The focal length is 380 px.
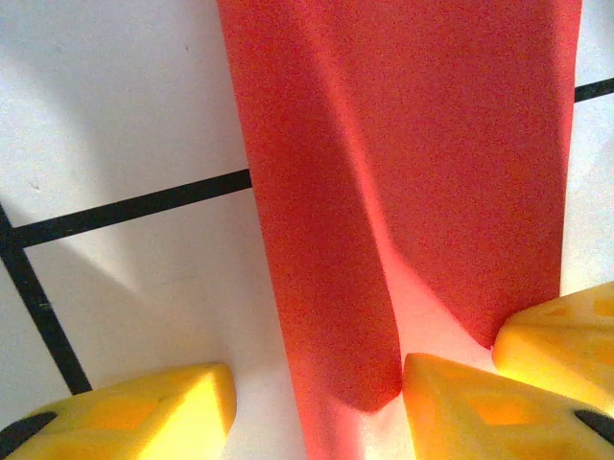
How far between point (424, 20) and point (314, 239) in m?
0.052

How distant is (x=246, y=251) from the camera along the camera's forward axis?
81mm

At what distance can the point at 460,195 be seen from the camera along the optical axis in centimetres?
9.5

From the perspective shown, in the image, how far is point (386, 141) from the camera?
0.275 feet

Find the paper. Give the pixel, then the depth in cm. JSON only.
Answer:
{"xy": [403, 172], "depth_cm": 8.7}

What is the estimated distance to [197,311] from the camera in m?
0.082

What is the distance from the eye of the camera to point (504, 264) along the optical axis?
106 mm

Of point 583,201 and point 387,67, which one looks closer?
point 387,67

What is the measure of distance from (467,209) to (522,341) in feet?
0.134

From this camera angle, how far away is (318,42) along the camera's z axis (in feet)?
0.239

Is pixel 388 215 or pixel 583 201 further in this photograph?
pixel 583 201

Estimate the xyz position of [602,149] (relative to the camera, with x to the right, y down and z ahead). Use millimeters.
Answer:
(84, -24, 107)

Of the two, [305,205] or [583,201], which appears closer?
[305,205]

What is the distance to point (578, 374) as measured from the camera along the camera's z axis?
0.087 metres

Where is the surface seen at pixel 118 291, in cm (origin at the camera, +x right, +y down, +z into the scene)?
(-3.7, 1.2, 7.5)

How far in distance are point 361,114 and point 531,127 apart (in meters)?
0.049

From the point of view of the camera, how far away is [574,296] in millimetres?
114
